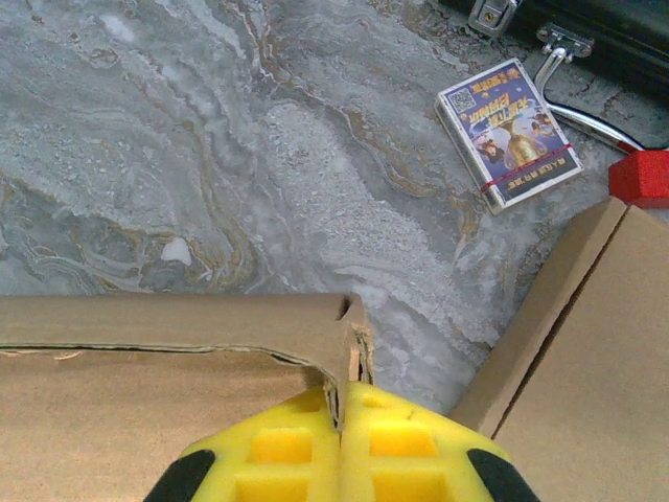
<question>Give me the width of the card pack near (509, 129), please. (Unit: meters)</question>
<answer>Best guess: 0.063 m.</answer>
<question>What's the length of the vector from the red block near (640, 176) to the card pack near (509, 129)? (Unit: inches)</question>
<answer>It comes to 3.2 in.</answer>
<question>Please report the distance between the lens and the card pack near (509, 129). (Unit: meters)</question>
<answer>Maybe 0.262 m.</answer>
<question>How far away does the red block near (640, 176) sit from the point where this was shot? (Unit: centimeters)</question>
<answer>Around 24.4 cm.</answer>
